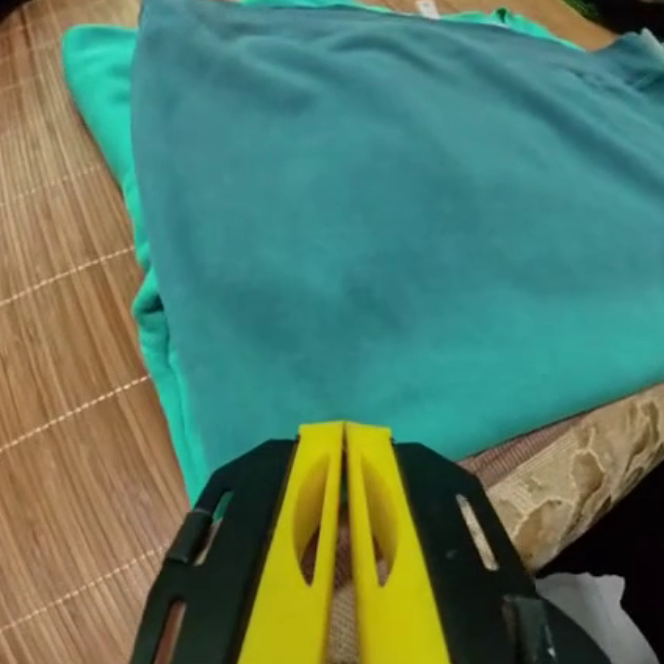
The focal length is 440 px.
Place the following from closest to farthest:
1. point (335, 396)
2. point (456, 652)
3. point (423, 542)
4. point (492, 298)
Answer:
1. point (456, 652)
2. point (423, 542)
3. point (335, 396)
4. point (492, 298)

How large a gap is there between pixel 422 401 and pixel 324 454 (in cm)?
8.0

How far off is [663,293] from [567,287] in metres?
0.09

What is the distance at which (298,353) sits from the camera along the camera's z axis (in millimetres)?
170

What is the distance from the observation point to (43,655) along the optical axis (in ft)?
0.39

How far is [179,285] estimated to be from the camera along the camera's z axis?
16.1cm

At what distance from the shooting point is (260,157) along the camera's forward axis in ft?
0.68

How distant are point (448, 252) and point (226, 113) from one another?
0.13 metres

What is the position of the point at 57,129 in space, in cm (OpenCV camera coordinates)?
(-17.1, -13.8, 24.2)

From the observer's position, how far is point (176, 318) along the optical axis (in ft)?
0.51

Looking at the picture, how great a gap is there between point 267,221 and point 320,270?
0.103 feet

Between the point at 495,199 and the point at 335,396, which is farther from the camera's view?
the point at 495,199

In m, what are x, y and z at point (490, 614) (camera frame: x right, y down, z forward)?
(0.028, 0.047, 0.062)

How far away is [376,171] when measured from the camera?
0.22m

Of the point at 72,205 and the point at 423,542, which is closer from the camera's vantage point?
the point at 423,542

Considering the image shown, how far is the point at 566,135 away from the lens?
29.3 centimetres

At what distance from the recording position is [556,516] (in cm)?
19.4

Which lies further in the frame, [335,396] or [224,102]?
[224,102]

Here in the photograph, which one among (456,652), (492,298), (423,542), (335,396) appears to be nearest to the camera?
(456,652)

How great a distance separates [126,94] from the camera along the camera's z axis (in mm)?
222

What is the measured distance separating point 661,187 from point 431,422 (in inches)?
11.98

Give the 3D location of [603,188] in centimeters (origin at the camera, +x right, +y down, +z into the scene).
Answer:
(18.5, -10.9, 27.2)

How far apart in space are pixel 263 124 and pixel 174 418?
0.15 m
